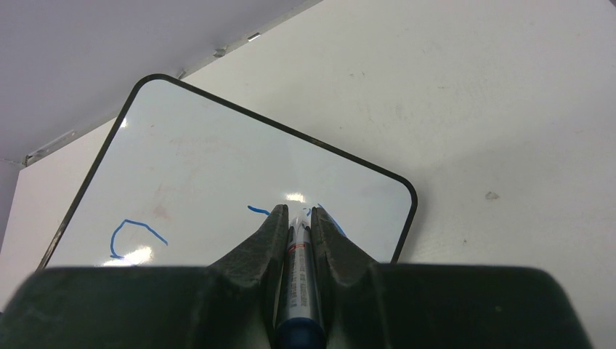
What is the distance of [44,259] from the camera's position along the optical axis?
10.97 inches

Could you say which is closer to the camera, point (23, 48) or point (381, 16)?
point (381, 16)

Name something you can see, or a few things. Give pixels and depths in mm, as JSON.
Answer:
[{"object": "marker", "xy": [298, 283], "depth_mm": 88}]

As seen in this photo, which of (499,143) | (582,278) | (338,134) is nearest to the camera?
(582,278)

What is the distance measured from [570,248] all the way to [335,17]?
1.376 feet

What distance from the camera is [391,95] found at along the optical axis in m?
0.399

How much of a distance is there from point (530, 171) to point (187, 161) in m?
0.331

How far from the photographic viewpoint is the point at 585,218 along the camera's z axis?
0.898 feet

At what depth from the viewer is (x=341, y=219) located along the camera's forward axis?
30.1cm

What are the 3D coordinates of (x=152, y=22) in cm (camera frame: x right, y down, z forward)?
(-26.5, -26.2, 53.9)

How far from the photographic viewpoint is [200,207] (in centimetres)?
29.3

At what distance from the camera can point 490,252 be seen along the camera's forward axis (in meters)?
0.295

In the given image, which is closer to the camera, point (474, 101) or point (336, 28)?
point (474, 101)

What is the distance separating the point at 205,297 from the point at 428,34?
0.454 metres

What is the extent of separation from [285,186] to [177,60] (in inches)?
18.21

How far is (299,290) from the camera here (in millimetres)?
85

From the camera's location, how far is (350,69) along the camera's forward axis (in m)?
0.441

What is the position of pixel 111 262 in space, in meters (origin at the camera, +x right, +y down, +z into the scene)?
(-0.175, 0.079, 0.282)
